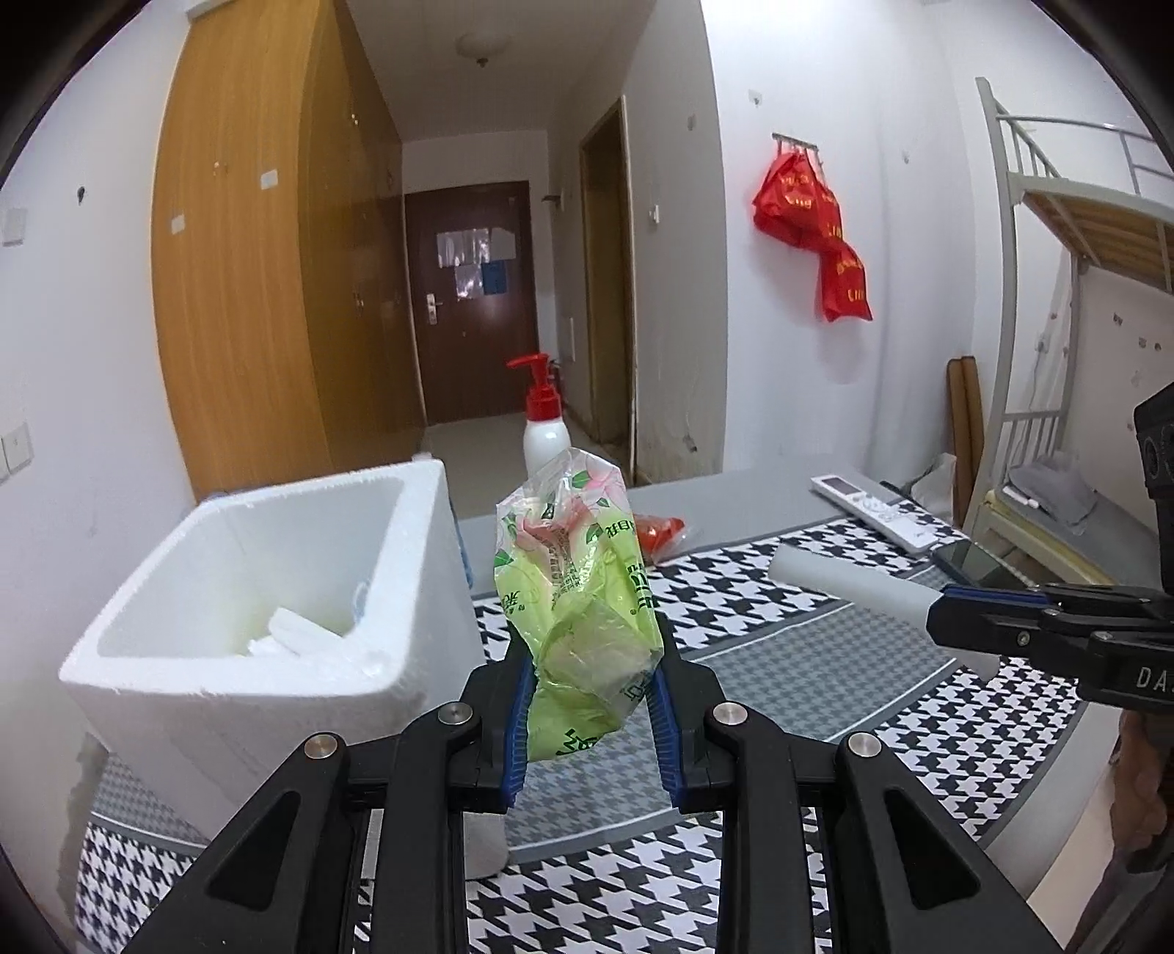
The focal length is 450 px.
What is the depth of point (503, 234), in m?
3.17
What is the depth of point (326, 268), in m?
1.20
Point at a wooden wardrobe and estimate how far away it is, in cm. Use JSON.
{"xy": [279, 273], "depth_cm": 94.9}
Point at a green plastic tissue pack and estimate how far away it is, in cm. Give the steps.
Pixel: (569, 564)
Opposite edges: (506, 614), (648, 586)
Size in the image = sqrt((648 - 506)^2 + (614 - 586)^2) = 145 px
Actual size ≈ 3.6 cm
Depth = focal length * actual size / size in the image = 450 * 3.6 / 145 = 11.2 cm
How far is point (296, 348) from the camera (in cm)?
106.8
